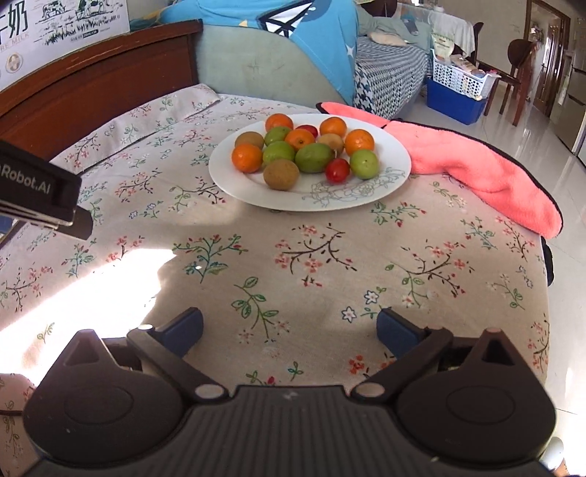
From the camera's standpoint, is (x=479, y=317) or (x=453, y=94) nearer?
(x=479, y=317)

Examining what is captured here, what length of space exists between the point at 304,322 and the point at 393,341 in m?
0.06

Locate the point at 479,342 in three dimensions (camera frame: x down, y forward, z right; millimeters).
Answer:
(30, 68, 61)

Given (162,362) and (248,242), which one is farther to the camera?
(248,242)

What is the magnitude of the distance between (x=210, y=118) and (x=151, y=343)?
0.41 meters

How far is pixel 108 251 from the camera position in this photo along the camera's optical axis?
0.20 m

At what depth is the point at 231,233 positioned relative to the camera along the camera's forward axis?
205 mm

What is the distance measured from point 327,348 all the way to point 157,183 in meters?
0.23

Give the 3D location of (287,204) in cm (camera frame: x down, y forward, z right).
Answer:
(-3.2, 20.6, -0.1)

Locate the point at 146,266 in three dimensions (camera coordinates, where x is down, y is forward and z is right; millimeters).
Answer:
(14, 185, -107)

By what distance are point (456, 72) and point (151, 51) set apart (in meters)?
1.62

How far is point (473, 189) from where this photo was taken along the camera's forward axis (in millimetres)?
252

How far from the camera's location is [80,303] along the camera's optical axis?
0.16 metres

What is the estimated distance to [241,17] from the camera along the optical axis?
34.3 cm

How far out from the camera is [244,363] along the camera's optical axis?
0.14m

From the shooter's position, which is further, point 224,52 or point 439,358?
point 224,52

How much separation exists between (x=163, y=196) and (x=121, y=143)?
0.646 ft

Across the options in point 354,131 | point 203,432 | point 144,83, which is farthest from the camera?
point 144,83

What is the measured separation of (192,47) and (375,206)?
0.49m

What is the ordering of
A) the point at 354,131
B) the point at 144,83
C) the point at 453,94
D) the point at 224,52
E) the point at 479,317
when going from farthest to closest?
1. the point at 453,94
2. the point at 224,52
3. the point at 144,83
4. the point at 354,131
5. the point at 479,317

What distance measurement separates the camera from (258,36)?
0.37 metres

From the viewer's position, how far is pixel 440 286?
17.0cm

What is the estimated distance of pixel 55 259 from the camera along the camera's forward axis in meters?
0.19
